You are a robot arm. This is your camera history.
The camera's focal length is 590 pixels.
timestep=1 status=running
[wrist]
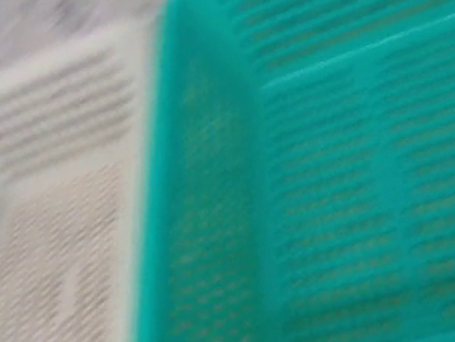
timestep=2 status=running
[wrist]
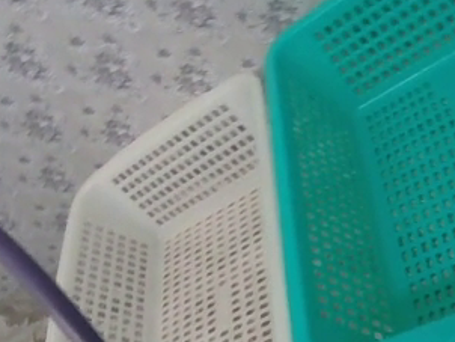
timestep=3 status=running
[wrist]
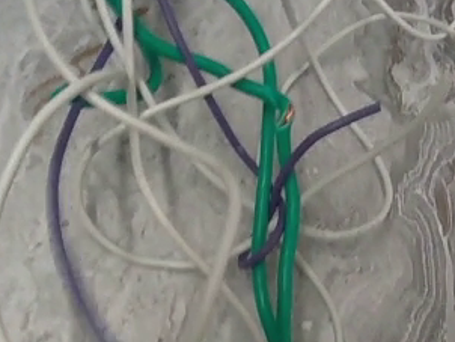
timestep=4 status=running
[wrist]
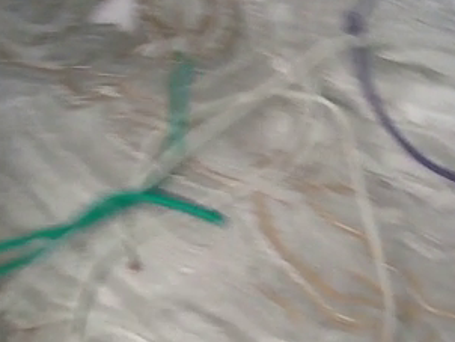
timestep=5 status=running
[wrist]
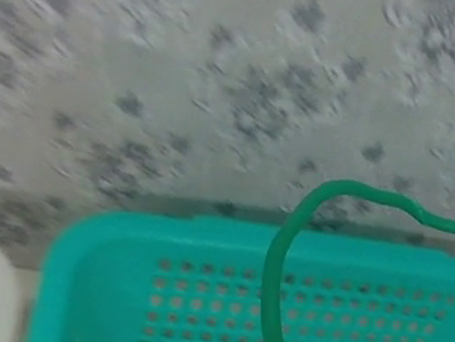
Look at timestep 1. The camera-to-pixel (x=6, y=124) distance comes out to 22 inches.
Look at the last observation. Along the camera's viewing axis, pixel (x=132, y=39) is 9 inches out.
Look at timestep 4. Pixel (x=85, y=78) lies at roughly 9 inches from the camera.
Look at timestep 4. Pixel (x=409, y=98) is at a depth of 7 inches.
